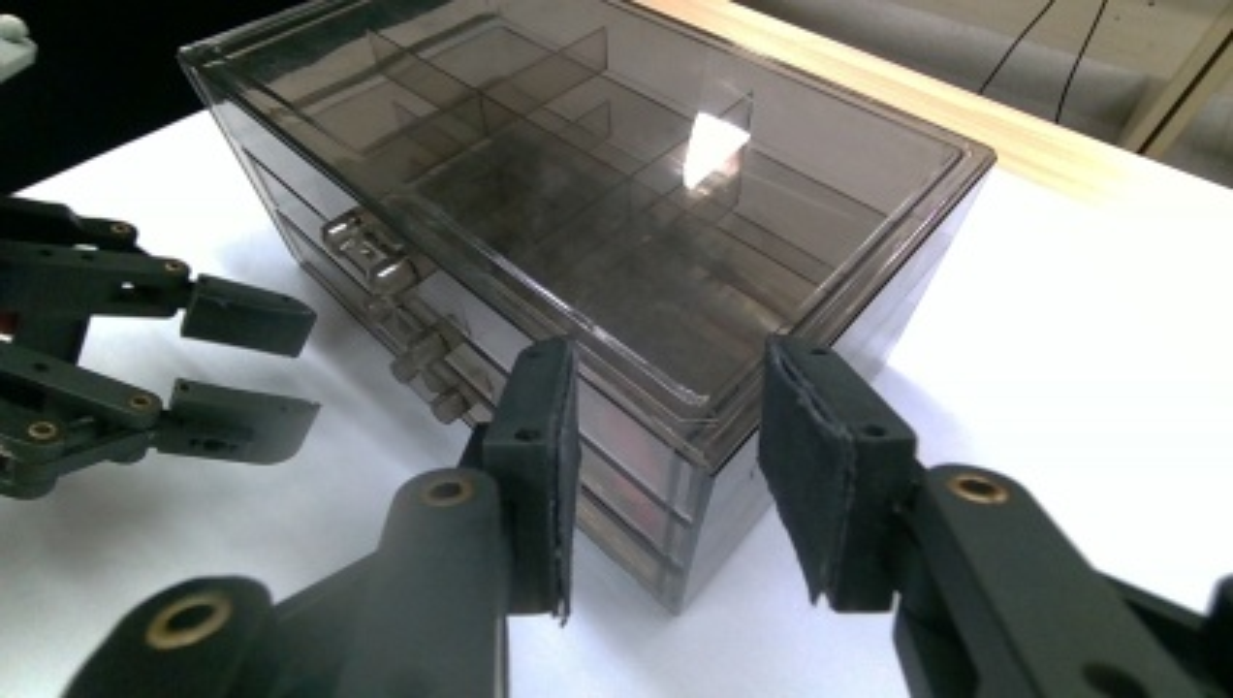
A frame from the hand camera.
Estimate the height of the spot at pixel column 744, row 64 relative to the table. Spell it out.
ten centimetres

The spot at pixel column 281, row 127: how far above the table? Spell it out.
ten centimetres

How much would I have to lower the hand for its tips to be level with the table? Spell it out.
twelve centimetres

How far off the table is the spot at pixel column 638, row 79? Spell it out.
seven centimetres

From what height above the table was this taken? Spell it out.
twenty-one centimetres

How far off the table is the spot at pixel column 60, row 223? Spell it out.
eight centimetres

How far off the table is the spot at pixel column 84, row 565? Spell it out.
zero centimetres

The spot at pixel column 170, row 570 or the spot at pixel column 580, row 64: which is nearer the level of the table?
the spot at pixel column 170, row 570

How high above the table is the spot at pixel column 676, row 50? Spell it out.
nine centimetres

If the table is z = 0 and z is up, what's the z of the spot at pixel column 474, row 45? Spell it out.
eight centimetres

